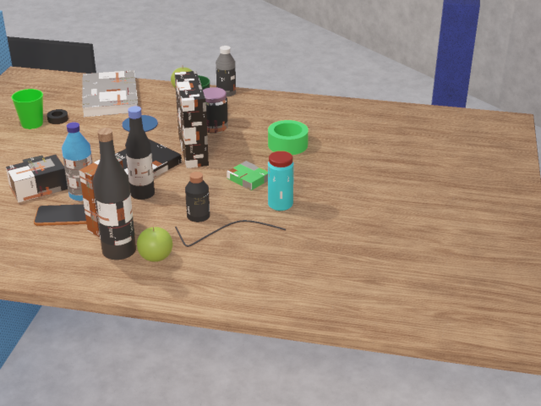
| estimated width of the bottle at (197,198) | 0.05 m. |
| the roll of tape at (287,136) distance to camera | 2.24 m. |
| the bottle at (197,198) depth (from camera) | 1.96 m. |
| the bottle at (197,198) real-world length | 0.12 m. |
